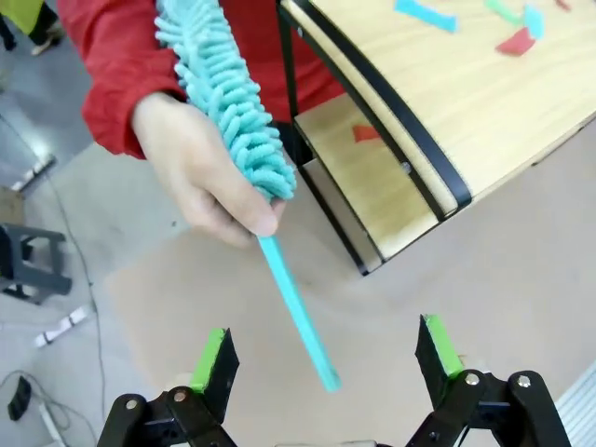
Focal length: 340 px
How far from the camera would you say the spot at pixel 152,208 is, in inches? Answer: 59.2 inches
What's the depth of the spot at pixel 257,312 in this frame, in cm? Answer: 49.8 centimeters
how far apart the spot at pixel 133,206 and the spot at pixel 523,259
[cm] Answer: 159.1 centimeters
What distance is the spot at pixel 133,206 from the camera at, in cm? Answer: 151.3 centimeters
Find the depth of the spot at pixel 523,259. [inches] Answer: 19.6 inches
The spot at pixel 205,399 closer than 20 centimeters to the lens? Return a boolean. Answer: true
